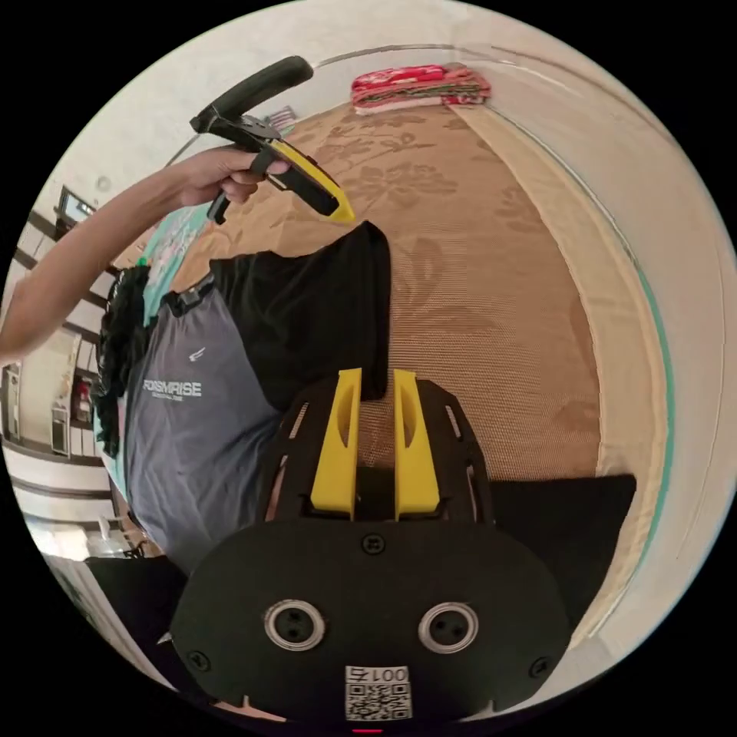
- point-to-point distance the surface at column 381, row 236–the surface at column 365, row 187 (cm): 17
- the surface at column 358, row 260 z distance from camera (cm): 25
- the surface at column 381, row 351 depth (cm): 22
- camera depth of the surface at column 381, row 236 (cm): 26
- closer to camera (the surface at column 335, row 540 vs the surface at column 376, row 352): surface at column 335, row 540
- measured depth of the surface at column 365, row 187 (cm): 31
